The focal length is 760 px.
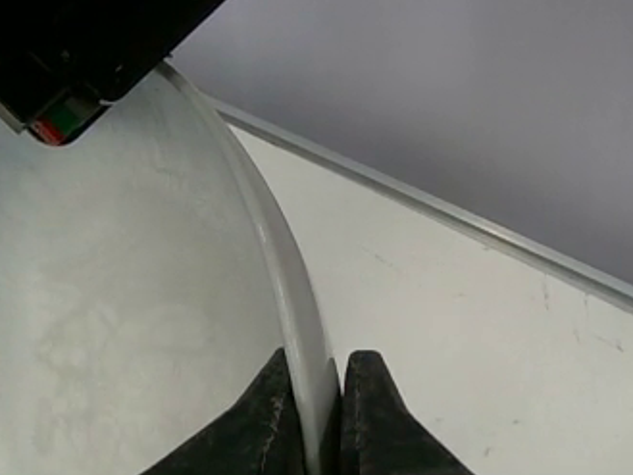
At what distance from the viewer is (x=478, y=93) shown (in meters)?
0.542

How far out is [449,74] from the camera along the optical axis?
0.545 metres

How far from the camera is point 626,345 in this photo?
0.517m

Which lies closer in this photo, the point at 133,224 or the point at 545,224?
the point at 133,224

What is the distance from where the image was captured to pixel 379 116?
0.612 meters

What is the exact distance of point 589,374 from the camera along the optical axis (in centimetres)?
50.4

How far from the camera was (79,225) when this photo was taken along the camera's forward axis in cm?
24.8

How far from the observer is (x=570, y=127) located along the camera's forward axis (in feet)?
1.701

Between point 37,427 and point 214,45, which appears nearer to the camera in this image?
point 37,427

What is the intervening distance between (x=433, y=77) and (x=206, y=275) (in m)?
0.385

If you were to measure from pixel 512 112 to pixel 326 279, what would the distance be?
0.180 meters

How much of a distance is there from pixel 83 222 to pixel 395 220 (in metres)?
0.367

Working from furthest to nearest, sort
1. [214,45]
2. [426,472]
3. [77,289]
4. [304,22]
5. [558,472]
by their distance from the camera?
[214,45], [304,22], [558,472], [77,289], [426,472]

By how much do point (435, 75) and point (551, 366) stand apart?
8.80 inches

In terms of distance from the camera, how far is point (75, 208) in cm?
24.7

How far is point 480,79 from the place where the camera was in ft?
1.746

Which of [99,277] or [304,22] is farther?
[304,22]

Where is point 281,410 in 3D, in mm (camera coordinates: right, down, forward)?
(-5, 24, 104)

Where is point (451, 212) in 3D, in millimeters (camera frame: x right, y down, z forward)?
(110, -20, 612)

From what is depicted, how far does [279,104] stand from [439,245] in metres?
0.199

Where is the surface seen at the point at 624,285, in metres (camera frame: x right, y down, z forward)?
(0.238, 0.037, 0.570)

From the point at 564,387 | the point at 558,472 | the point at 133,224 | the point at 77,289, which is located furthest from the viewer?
the point at 564,387

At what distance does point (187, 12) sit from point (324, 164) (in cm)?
50.1
